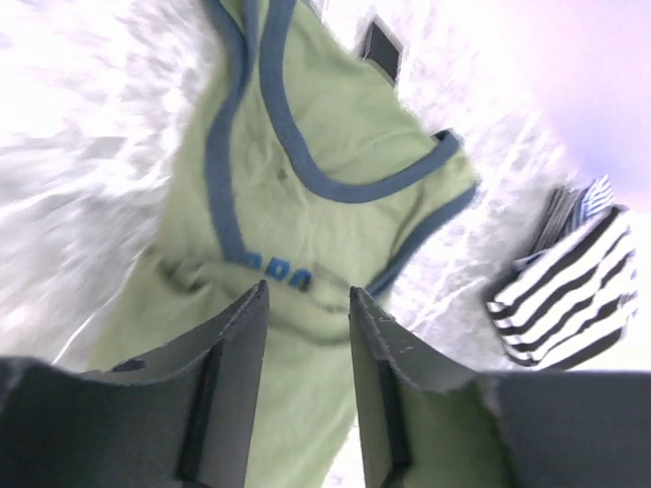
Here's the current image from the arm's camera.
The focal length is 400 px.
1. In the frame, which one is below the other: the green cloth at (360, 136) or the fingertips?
In the frame, the fingertips are below the green cloth at (360, 136).
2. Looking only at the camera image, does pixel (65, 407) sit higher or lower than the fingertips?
Pixel (65, 407) is lower in the camera image.
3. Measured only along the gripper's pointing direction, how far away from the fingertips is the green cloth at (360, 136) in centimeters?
20.1 cm forward.
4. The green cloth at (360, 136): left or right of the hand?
My answer: right.
